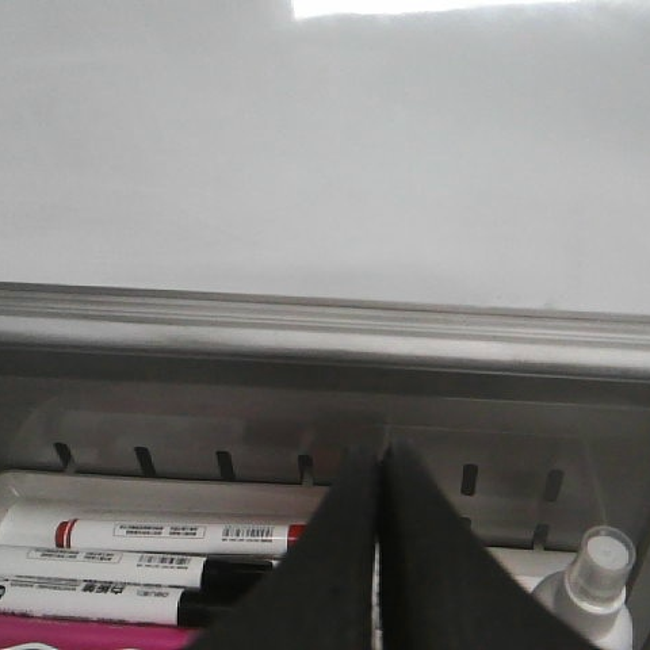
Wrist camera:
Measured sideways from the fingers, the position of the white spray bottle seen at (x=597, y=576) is 7.1 centimeters to the right.
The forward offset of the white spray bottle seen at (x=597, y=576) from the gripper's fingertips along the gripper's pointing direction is 8.0 centimeters.
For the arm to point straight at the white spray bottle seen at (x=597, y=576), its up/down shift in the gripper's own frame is 9.2 centimeters down.
